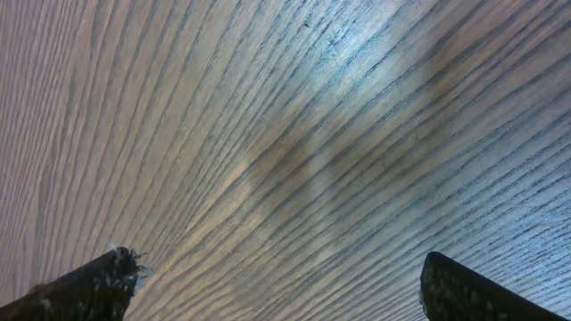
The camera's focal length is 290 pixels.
Less than 30 cm from the camera: is that where pixel [190, 149] is? Reply YES or NO. -> YES
How far from the camera would you say pixel [388, 255] is (centimeters)? -> around 14.5 cm
Tell me the distance from the camera to pixel [62, 133]. (Unit: centimeters) -> around 20.4 cm
